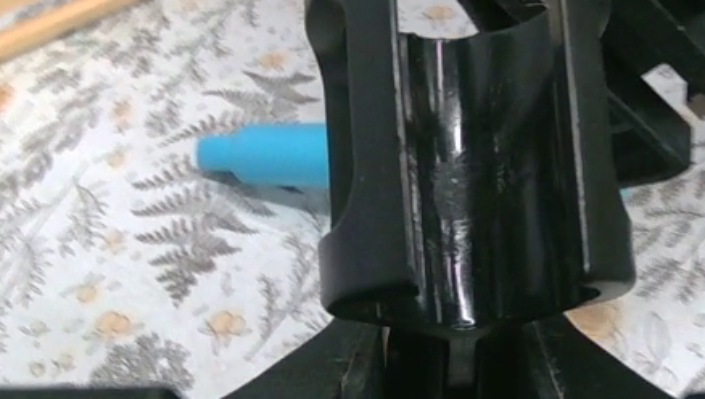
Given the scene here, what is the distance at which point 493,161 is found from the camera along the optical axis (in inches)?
3.11

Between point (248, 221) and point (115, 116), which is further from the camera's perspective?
point (115, 116)

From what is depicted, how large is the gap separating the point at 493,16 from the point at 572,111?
120 millimetres

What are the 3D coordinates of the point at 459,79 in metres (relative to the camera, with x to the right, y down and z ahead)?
(0.013, -0.014, 0.082)

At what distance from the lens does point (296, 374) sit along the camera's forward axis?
0.091 m

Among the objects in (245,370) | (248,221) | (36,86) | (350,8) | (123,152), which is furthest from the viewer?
(36,86)

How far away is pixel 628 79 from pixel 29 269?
1.076 feet

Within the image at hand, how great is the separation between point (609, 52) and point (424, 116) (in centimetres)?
13.4

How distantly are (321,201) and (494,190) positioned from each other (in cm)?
29.2

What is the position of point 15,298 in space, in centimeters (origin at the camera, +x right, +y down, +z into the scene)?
(-17.0, 5.1, 38.6)

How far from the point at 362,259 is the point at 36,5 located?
0.520 meters

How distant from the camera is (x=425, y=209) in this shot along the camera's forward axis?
7.9cm

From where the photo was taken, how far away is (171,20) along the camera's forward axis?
0.496 m

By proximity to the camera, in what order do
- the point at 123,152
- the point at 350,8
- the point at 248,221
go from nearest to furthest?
the point at 350,8
the point at 248,221
the point at 123,152

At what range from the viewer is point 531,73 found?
8.2 centimetres

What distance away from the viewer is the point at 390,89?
0.072 metres

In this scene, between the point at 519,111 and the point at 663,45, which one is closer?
the point at 519,111

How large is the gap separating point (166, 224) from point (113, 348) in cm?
7.0

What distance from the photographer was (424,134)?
0.080 m

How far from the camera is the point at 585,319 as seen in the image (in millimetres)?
291

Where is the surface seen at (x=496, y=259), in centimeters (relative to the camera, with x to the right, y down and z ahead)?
(1.7, 0.7, 7.8)

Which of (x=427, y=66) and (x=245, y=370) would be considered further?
(x=245, y=370)

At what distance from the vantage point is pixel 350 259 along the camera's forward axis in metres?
0.072
